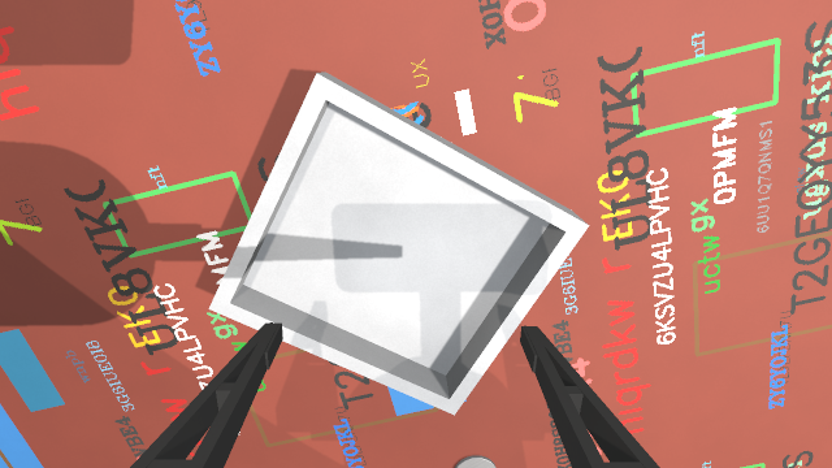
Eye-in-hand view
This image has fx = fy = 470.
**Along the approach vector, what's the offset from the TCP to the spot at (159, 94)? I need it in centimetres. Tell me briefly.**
Approx. 6.2 cm.

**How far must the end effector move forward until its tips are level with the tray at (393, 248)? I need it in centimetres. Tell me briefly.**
6.0 cm forward.

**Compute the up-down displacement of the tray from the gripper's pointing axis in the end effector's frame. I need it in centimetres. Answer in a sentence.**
Shift 0.2 cm up to line up.

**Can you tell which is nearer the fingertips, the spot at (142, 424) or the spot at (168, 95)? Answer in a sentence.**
It's the spot at (168, 95) that's closer.

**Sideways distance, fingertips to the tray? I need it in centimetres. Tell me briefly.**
Close to 0.4 cm to the left.

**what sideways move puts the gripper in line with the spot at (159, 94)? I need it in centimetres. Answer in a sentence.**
It comes to 8.9 cm to the left.

